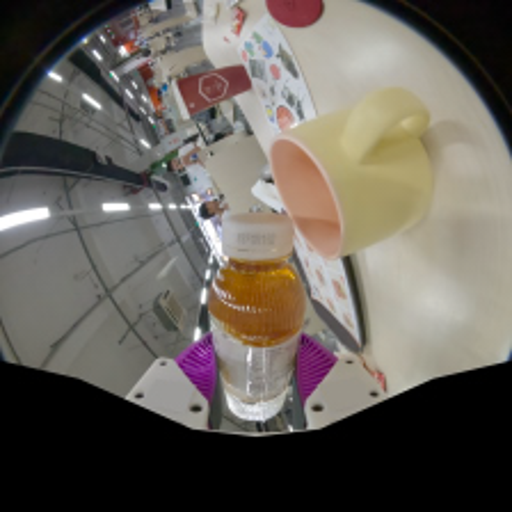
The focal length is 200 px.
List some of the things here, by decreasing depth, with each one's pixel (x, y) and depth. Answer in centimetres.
1. red round object: [284, 117]; 23.5 cm
2. yellow mug: [350, 181]; 7.8 cm

